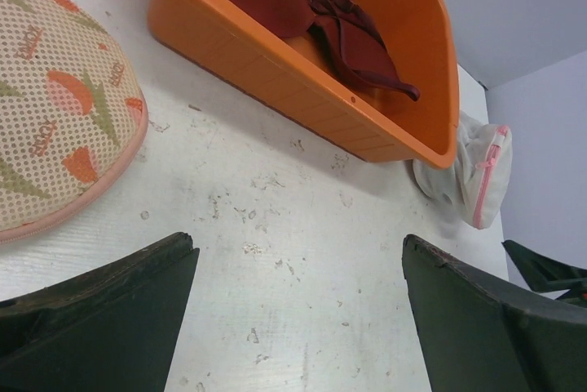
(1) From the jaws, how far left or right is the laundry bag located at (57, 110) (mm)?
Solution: 143 mm to the left
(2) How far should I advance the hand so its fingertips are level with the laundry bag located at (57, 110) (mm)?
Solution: 86 mm
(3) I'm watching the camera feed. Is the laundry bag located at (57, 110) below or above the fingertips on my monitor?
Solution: above
